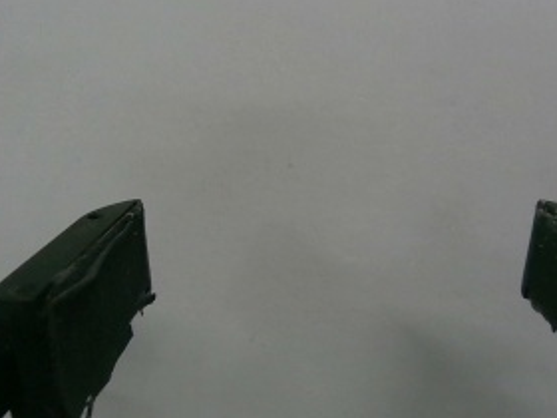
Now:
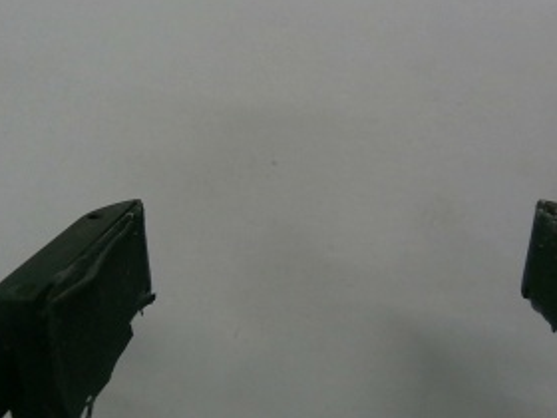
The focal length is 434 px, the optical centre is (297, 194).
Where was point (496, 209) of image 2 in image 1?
[513, 216]
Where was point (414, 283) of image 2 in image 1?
[431, 289]
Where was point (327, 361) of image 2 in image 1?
[342, 366]
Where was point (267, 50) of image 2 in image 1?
[282, 51]
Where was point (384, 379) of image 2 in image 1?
[401, 386]
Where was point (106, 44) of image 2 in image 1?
[120, 42]
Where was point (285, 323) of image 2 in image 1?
[300, 327]
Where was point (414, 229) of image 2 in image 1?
[430, 235]
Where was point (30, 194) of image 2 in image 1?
[44, 192]
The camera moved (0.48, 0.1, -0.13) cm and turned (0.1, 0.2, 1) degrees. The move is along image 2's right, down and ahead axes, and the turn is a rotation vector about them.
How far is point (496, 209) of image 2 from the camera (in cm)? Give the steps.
Match in image 1: (513, 216)
Lens distortion: small
With the camera's turn undone = (513, 216) rotated by (-0.1, -0.2, -1) degrees = (511, 213)
Shift in x = 511 − 496 = 15 px
Pixels from centre = 511 − 297 = 214 px
Depth = (focal length × move right − pixels from centre × move ahead) ÷ shift = (434 × 0.48 − 214 × (-0.13)) ÷ 15 = (208.32 − (-27.82)) ÷ 15 = 236.14 ÷ 15 = 15.7 cm
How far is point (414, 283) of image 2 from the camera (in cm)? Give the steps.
Match in image 1: (431, 289)
Lens distortion: small
With the camera's turn undone = (431, 289) rotated by (-0.1, -0.2, -1) degrees = (431, 287)
Shift in x = 431 − 414 = 17 px
Pixels from centre = 431 − 297 = 134 px
Depth = (focal length × move right − pixels from centre × move ahead) ÷ shift = (434 × 0.48 − 134 × (-0.13)) ÷ 17 = (208.32 − (-17.42)) ÷ 17 = 225.74 ÷ 17 = 13.3 cm
